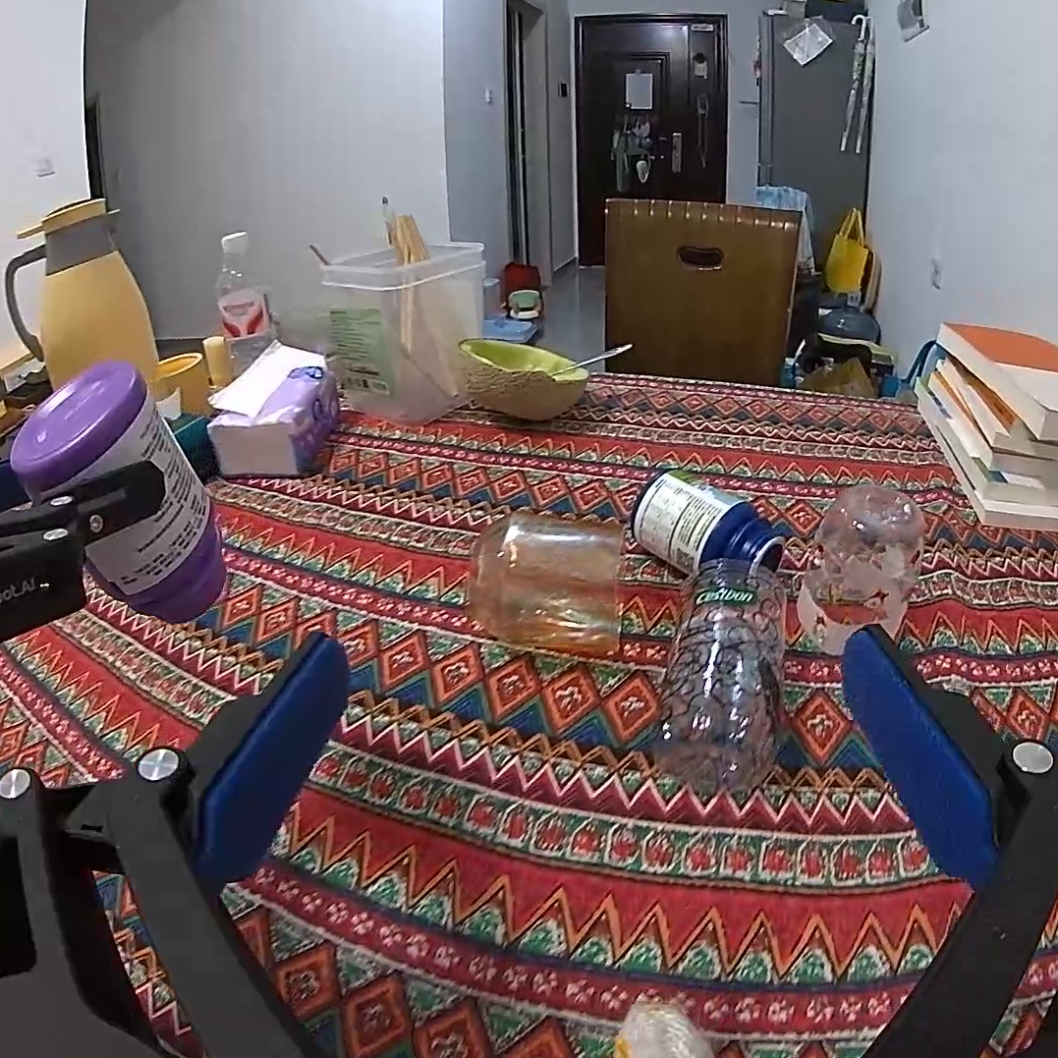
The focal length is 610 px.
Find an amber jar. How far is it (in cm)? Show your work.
Position in the image: (546, 585)
Opposite edges: (471, 572), (617, 592)
Span in the image = √((617 − 471)² + (592 − 572)²) = 147 px
True span ≈ 8.2 cm
Depth = focal length × true span ÷ span in the image = 610 × 8.2 ÷ 147 = 34.0 cm
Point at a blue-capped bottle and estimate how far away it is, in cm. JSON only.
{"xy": [698, 522], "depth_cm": 37.9}
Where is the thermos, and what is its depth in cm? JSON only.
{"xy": [84, 301], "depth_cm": 42.9}
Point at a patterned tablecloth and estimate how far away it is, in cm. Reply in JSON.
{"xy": [600, 841], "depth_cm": 24.4}
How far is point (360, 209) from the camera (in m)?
2.659
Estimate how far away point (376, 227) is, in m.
2.692
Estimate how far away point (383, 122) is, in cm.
242.7
